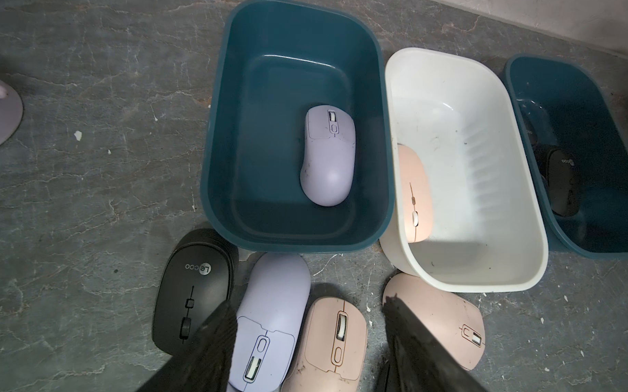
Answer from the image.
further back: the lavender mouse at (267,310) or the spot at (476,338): The spot at (476,338).
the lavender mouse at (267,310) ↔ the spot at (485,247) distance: 26 cm.
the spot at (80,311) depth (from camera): 20 cm.
